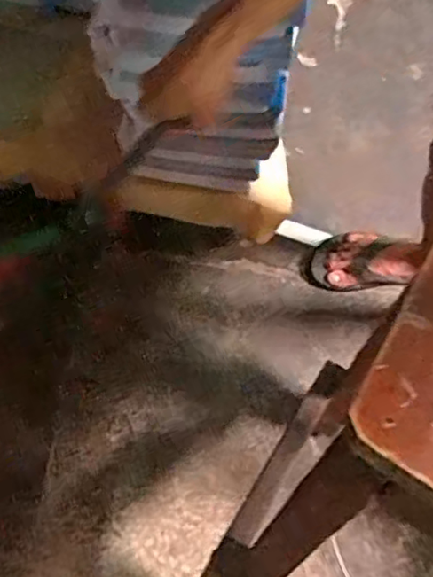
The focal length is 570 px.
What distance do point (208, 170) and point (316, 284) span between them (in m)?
0.314

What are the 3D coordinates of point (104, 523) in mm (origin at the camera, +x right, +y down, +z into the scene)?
(-194, 377, 996)

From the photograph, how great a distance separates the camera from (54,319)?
1.078 meters

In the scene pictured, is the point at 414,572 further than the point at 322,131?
No

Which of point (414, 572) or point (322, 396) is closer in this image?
point (322, 396)

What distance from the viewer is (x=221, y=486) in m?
1.033

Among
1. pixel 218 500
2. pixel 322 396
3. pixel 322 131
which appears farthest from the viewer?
pixel 322 131

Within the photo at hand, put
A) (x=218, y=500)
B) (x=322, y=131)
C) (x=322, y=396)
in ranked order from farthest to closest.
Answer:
1. (x=322, y=131)
2. (x=218, y=500)
3. (x=322, y=396)

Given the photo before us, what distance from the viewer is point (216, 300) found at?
113.5 centimetres

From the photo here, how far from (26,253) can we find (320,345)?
0.578 m

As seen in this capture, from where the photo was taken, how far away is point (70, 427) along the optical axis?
3.421ft

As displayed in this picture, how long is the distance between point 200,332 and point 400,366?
699 mm

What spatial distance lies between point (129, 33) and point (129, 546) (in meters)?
0.803

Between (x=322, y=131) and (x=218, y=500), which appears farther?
(x=322, y=131)

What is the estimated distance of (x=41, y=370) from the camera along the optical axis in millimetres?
1059

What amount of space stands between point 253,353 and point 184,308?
0.499ft

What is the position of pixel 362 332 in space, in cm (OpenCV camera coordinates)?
(25.6, 6.9, 112.3)

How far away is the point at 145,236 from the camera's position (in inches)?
43.28

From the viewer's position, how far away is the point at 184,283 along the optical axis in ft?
3.705

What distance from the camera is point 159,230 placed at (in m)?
1.099

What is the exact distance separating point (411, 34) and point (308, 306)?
705mm

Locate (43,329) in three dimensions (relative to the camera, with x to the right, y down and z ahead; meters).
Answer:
(-0.333, 0.073, 1.069)

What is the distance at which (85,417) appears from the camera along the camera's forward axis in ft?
3.461
